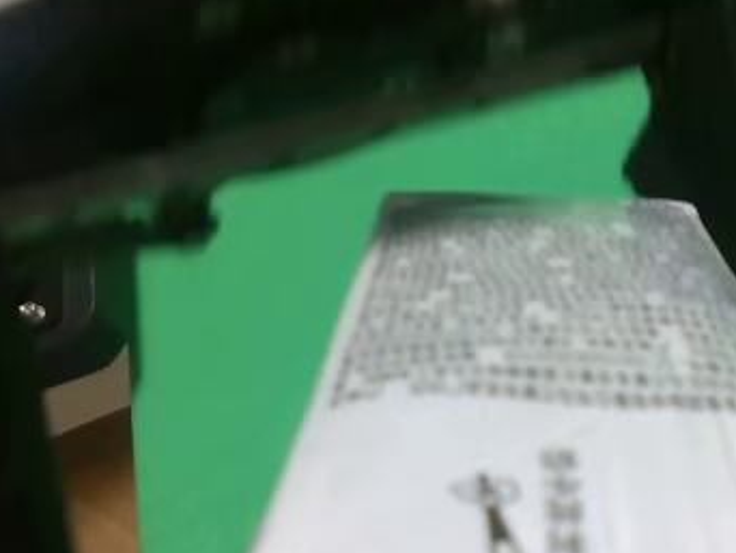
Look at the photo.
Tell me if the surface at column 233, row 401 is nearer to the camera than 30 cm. nope
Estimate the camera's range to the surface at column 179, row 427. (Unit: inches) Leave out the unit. 18.6
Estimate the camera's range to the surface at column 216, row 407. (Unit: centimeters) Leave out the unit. 47.1
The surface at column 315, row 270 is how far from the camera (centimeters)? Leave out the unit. 48.5
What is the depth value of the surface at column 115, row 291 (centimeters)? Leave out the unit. 47.9
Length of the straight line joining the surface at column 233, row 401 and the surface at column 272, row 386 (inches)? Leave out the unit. 0.6
